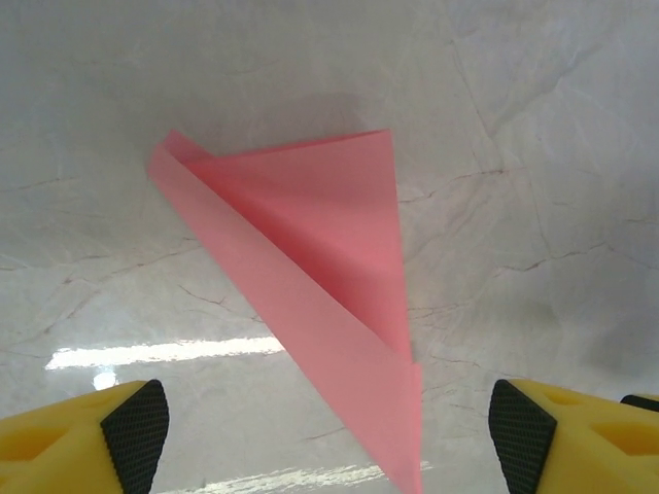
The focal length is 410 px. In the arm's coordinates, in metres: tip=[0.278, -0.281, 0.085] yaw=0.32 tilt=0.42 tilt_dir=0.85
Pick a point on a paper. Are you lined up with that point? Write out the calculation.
Paper: pixel (296, 220)
Going straight down, the gripper lands at: (261, 299)
Error right in the picture ≈ 0.014 m
Error up in the picture ≈ 0.030 m
Picture right, in the arm's axes = (cos(yaw), sin(yaw)) = (cos(0.32), sin(0.32)) = (0.949, 0.315)
Picture up, in the arm's axes = (-sin(yaw), cos(yaw)) = (-0.315, 0.949)
Move = error right * picture right + error up * picture up = 0.014 * (0.949, 0.315) + 0.030 * (-0.315, 0.949) = (0.004, 0.033) m
New position = tip + move = (0.278, -0.281) + (0.004, 0.033) = (0.282, -0.248) m
Length of the move = sqrt(0.004^2 + 0.033^2) = 0.033 m
Lined up (within 0.02 m)? 0.033 >= 0.02, so no
